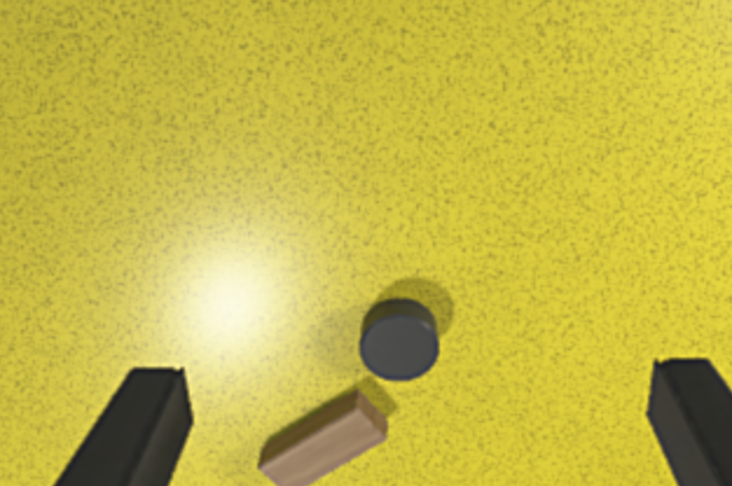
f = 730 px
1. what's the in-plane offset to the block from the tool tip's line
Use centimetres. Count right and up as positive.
(-4.9, -21.0)
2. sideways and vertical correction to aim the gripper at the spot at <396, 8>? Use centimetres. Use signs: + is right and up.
(-0.7, 2.9)
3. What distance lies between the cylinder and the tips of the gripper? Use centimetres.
26.3
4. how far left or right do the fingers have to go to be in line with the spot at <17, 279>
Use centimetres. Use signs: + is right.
-21.3
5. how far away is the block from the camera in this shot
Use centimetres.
42.1
